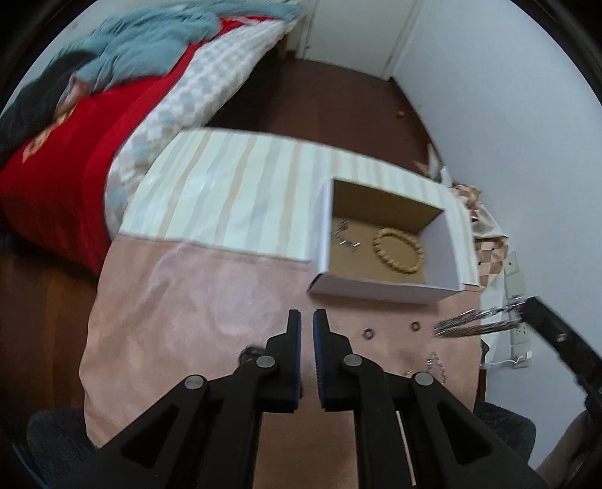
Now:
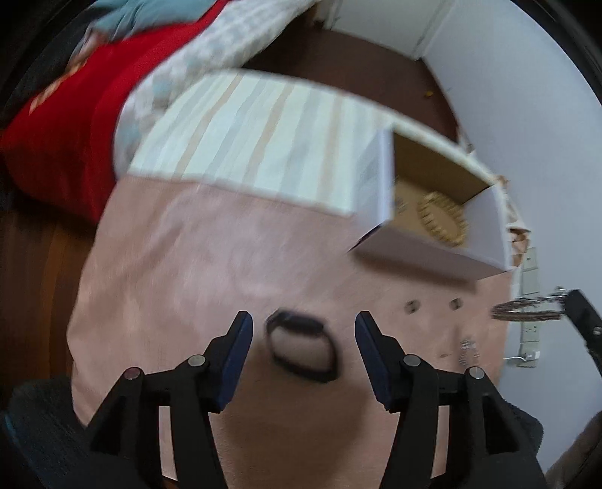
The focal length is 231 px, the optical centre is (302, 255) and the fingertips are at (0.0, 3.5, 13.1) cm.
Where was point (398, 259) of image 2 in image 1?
[351, 294]
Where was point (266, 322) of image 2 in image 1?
[239, 355]
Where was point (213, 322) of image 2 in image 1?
[199, 357]
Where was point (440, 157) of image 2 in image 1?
[386, 195]
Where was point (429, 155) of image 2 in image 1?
[375, 194]
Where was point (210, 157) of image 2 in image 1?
[186, 218]
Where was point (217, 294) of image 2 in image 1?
[201, 335]
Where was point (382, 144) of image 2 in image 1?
[325, 195]
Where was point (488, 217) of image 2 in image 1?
[441, 243]
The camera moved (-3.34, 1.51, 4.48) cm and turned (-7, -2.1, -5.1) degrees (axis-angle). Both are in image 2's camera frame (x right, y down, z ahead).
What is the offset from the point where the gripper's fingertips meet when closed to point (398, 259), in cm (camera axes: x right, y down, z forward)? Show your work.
In image 1: (351, 294)
Lens distortion: too large to triangulate
Depth ~ 22.3 cm
Right of the camera ~ 9.8 cm
Down from the camera ~ 0.4 cm
From the fingertips = (right, down, depth) - fingertips = (9.8, 0.4, 22.3) - (0.0, 3.5, 13.1) = (9.8, -3.1, 9.2) cm
If I closed now, would that point be between the fingertips? no
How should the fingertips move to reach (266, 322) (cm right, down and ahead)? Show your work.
In image 1: (239, 355)
Lens distortion: too large to triangulate
Depth ~ 19.1 cm
Right of the camera ~ -3.1 cm
Down from the camera ~ 5.7 cm
From the fingertips = (right, down, depth) - fingertips = (-3.1, 5.7, 19.1) - (0.0, 3.5, 13.1) = (-3.1, 2.2, 6.0) cm
If I closed now, would that point be between the fingertips? no
